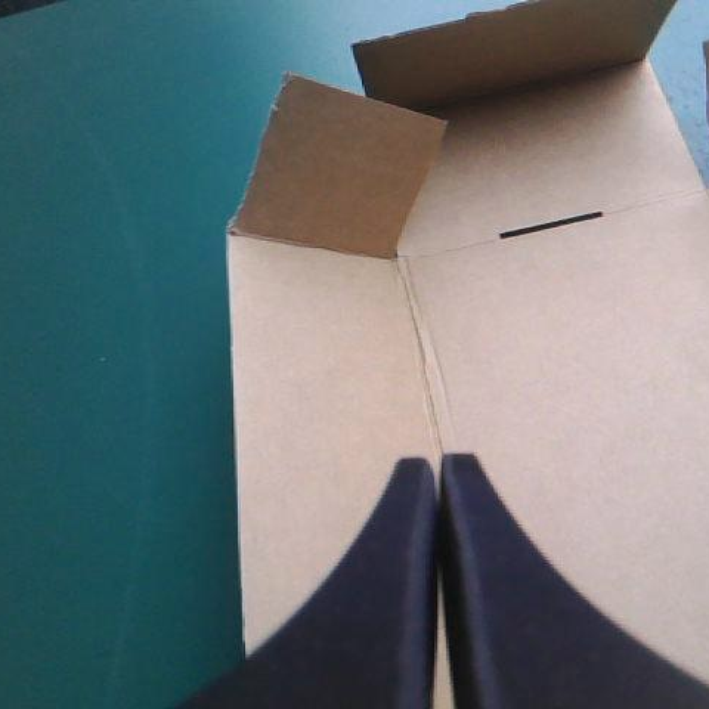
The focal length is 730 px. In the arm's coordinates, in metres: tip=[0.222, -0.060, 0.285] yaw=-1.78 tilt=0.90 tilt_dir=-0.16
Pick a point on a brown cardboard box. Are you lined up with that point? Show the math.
Brown cardboard box: at (668, 372)
Where the gripper would land if lowered straight down: (470, 660)
Error right in the image ≈ 0.105 m
Error up in the image ≈ 0.126 m
Image right, in the arm's axes = (cos(yaw), sin(yaw)) = (cos(-1.78), sin(-1.78)) = (-0.208, -0.978)
Image up, in the arm's axes = (-sin(yaw), cos(yaw)) = (0.978, -0.208)
Move = error right * image right + error up * image up = 0.105 * (-0.208, -0.978) + 0.126 * (0.978, -0.208) = (0.101, -0.129) m
Target = tip + move = (0.222, -0.060) + (0.101, -0.129) = (0.323, -0.189) m
Distance to move = sqrt(0.101^2 + (-0.129)^2) = 0.164 m
Lined up (within 0.02 m)? 0.164 >= 0.02, so no
